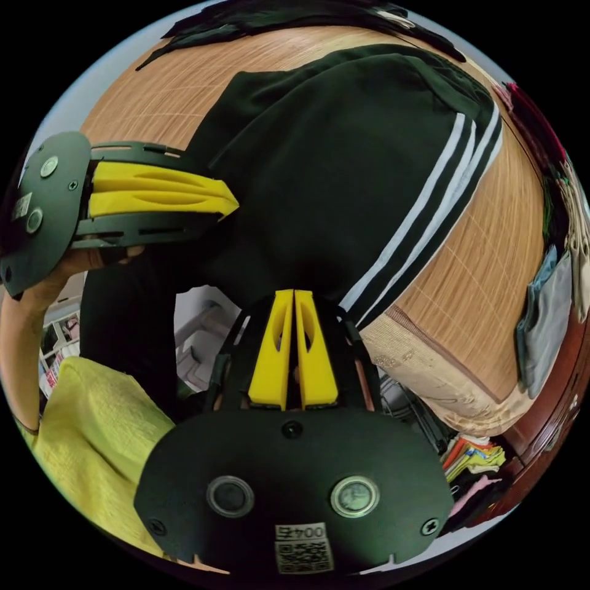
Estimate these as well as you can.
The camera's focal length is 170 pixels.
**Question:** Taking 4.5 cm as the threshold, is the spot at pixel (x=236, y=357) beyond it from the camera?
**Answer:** yep

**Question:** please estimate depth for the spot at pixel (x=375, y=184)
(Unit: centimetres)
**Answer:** 11.8 cm.

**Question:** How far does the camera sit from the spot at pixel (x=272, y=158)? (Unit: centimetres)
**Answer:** 11.9 cm.

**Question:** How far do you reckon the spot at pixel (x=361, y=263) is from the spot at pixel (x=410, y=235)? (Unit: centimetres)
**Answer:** About 5.1 cm apart.

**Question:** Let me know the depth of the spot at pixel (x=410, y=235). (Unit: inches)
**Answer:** Close to 4.8 in.

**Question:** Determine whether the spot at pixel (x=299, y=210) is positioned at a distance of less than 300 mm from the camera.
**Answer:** yep

